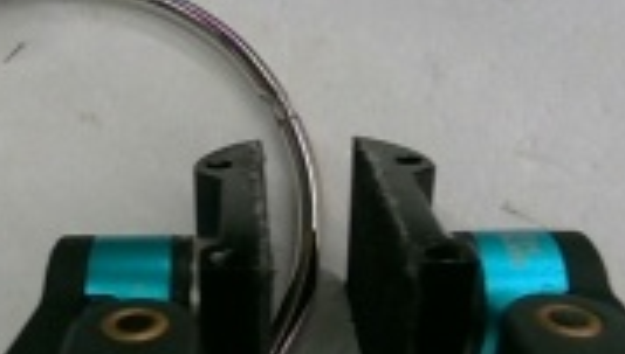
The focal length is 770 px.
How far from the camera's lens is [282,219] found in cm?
11.2

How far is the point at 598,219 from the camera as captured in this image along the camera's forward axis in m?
0.12

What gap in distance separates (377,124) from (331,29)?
0.02m

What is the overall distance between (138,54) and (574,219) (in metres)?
0.07

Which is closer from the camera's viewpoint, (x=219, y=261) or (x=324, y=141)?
(x=219, y=261)

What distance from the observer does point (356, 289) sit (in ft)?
0.32

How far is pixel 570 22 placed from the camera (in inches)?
5.37

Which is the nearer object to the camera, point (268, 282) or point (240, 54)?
point (268, 282)

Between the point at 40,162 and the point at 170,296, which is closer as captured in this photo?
the point at 170,296

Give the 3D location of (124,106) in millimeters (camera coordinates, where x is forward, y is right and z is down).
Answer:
(121, -30, -11)

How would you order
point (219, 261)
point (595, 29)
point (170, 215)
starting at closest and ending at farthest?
point (219, 261)
point (170, 215)
point (595, 29)

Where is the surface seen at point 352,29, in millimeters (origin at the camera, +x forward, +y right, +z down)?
(132, 6, -25)

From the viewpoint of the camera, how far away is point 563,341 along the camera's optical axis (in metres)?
0.07

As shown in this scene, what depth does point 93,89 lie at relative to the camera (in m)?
0.12

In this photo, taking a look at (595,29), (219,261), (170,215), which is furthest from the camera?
(595,29)

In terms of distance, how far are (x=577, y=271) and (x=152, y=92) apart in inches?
2.84

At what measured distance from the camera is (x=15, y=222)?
0.360 ft

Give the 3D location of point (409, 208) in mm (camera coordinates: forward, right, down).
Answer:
(82, 10, 3)

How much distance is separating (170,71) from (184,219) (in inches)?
1.08

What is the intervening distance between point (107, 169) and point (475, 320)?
6.4 centimetres

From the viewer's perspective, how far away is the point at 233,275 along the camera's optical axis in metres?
0.07

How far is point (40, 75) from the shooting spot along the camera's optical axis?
0.12m

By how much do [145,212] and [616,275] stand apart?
0.07 meters
